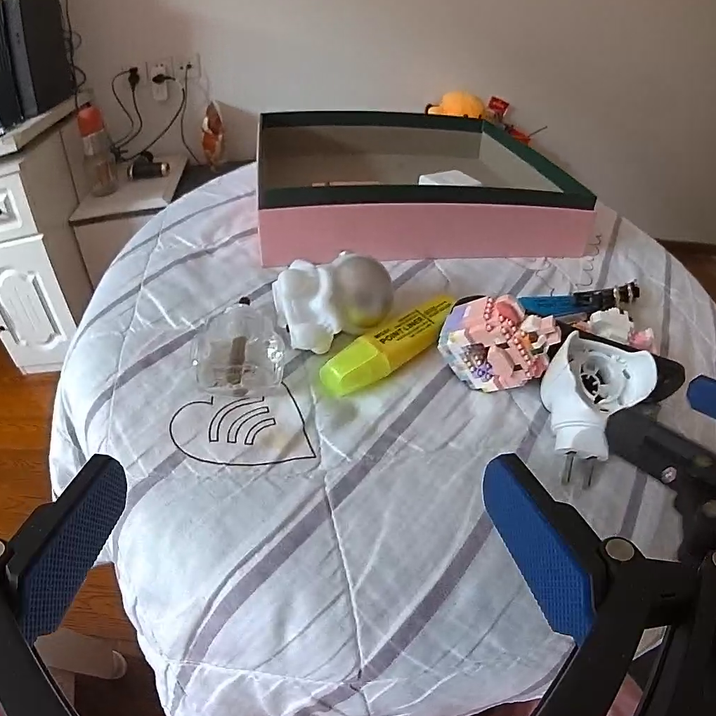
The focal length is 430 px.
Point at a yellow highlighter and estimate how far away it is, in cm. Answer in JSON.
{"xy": [382, 341], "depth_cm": 22.6}
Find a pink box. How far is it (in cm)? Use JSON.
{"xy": [424, 229], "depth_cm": 29.7}
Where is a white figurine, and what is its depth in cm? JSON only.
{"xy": [333, 299], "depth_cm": 21.8}
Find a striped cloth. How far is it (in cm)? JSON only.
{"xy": [312, 539], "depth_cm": 15.8}
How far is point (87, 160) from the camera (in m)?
1.032
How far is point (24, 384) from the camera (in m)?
1.158
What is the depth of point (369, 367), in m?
0.216
